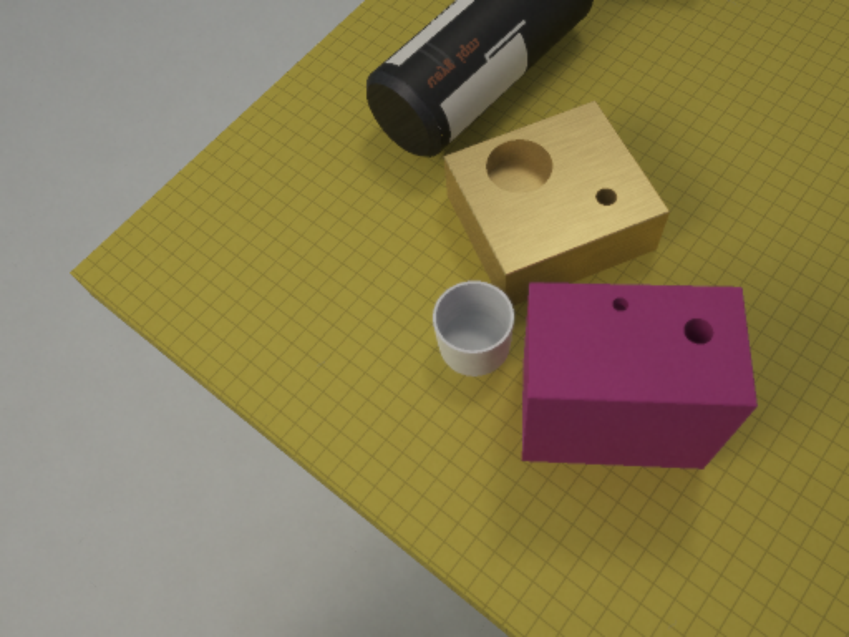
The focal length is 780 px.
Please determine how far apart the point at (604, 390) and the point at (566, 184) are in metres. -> 0.129 m
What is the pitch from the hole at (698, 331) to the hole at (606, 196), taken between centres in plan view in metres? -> 0.093 m
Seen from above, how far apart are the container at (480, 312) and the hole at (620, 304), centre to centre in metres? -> 0.059 m
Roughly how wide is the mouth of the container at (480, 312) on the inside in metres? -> 0.033 m
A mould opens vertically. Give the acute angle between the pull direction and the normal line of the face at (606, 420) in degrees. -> 90 degrees
